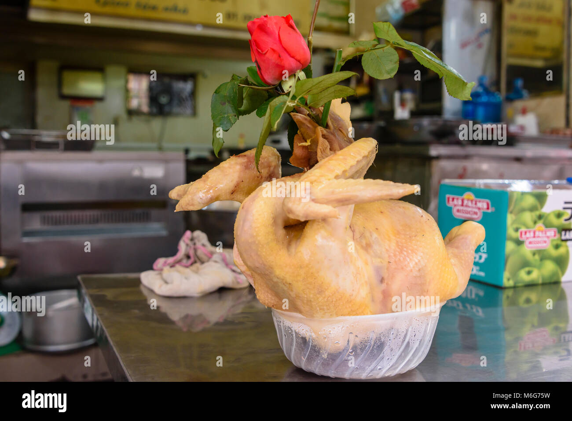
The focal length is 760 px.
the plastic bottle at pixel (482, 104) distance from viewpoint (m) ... 3.1
